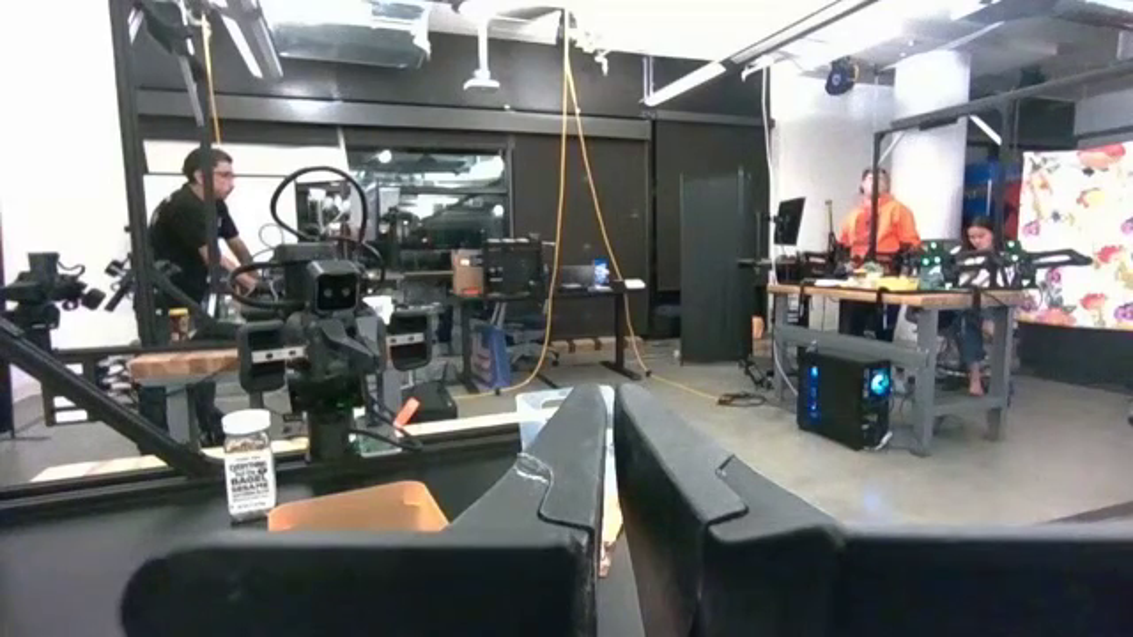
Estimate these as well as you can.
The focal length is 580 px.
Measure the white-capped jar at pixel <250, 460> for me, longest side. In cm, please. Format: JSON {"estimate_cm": 11.0}
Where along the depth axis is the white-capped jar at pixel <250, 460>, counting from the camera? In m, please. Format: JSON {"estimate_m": 0.589}
